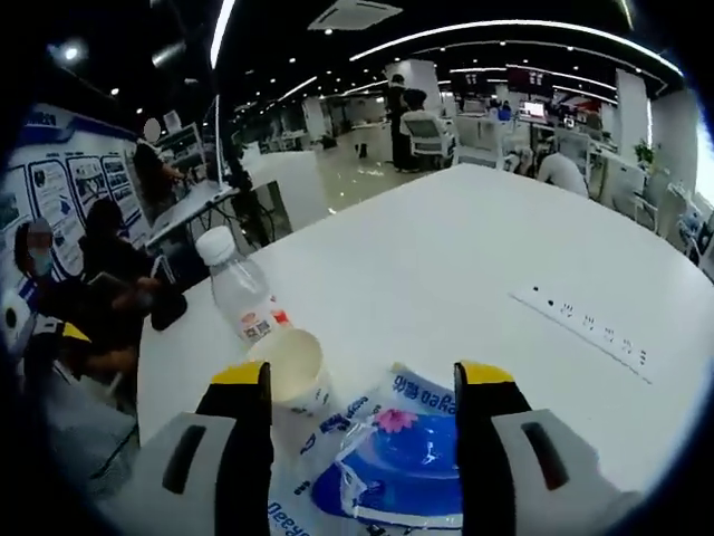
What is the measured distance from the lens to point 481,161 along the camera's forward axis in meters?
1.673

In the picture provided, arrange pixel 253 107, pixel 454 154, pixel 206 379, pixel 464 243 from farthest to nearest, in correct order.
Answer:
pixel 253 107 > pixel 454 154 > pixel 464 243 > pixel 206 379

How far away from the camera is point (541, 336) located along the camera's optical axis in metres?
0.218

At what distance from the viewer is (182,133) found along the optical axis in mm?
2951

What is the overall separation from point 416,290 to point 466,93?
3.325 metres

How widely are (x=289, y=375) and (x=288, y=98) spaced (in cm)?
590.2

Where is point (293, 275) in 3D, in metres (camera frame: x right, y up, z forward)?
(-0.121, -0.021, 0.408)

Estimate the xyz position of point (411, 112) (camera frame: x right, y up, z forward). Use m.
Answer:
(0.542, 1.670, 2.174)

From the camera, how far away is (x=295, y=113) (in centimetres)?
454.5

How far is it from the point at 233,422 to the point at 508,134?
246.3 cm

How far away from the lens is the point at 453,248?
0.396 m

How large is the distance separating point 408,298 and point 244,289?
215 mm

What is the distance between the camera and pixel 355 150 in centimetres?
477.0

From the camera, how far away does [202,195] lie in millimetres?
542

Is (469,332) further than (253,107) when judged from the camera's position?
No

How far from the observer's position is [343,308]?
32.4 centimetres

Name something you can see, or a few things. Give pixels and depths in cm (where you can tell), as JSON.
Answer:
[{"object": "bag", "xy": [378, 475]}, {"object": "bottle", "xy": [245, 296], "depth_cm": 18.5}, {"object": "table", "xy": [469, 256], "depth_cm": 36.9}, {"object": "cup", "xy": [292, 366], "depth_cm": 17.0}, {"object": "white power strip", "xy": [586, 327]}]

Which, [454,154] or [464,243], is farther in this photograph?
[454,154]
